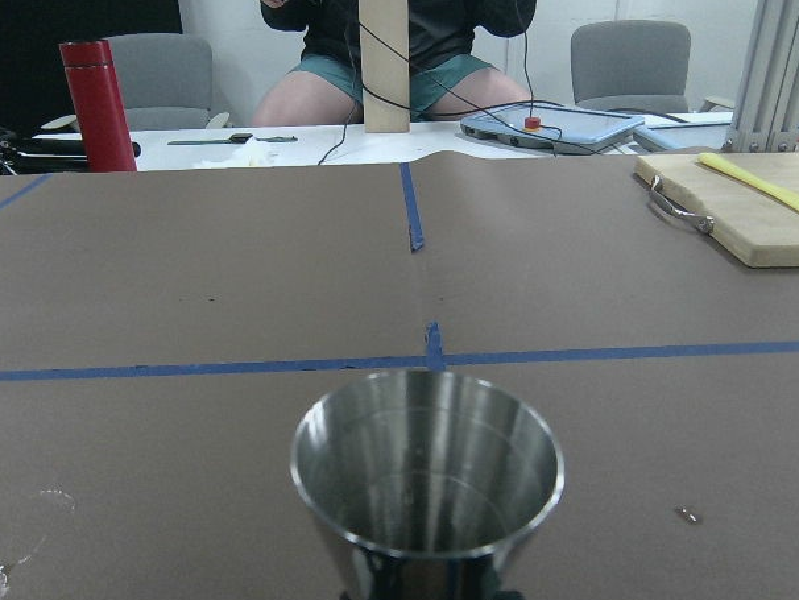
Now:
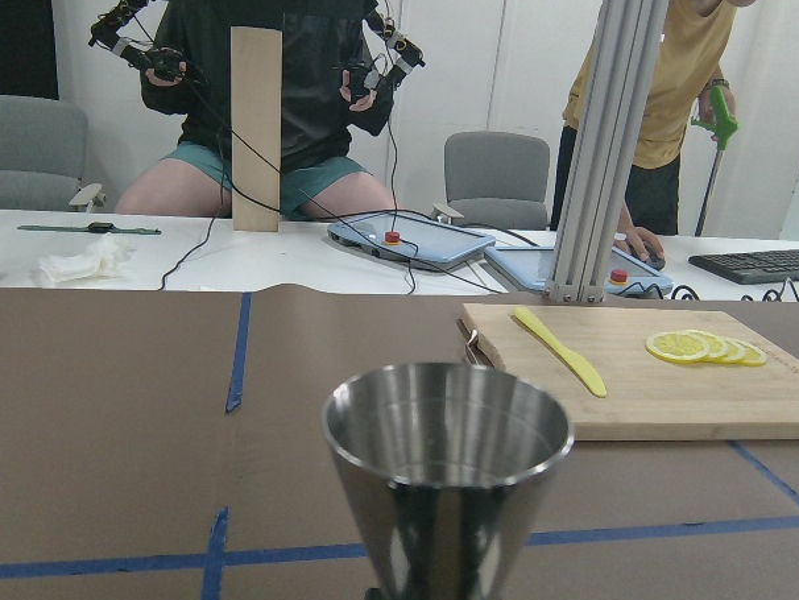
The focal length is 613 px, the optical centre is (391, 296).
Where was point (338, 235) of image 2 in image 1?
[472, 128]
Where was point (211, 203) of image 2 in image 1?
[340, 111]
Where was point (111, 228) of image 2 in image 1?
[251, 138]
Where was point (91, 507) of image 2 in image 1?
[306, 322]
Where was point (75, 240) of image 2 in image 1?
[221, 149]
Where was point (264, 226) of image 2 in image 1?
[395, 126]
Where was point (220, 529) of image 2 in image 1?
[434, 338]
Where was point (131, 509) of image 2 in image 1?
[343, 323]
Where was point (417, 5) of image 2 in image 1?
out of view
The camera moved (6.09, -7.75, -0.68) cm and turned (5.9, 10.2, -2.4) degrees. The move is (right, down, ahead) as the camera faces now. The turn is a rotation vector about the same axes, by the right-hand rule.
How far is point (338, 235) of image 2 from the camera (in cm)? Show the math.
Match in image 1: (472, 128)
Lens distortion: small
Without the rotation = (472, 128) rotated by (-5.9, -10.2, 2.4) degrees = (367, 197)
Shift in y = 197 − 235 = -38 px
Pixels from centre = 197 − 296 = -99 px
Depth = (focal length × move down − pixels from centre × move ahead) / shift = (613 × (-7.75) − (-99) × (-0.68)) / (-38) = (-4750.75 − 67.32) / (-38) = -4818.07 / (-38) = 126.8 cm
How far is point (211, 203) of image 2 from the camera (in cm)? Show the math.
Match in image 1: (340, 111)
Lens distortion: small
Without the rotation = (340, 111) rotated by (-5.9, -10.2, 2.4) degrees = (237, 169)
Shift in y = 169 − 203 = -34 px
Pixels from centre = 169 − 296 = -127 px
Depth = (focal length × move down − pixels from centre × move ahead) / shift = (613 × (-7.75) − (-127) × (-0.68)) / (-34) = (-4750.75 − 86.36) / (-34) = -4837.11 / (-34) = 142.3 cm
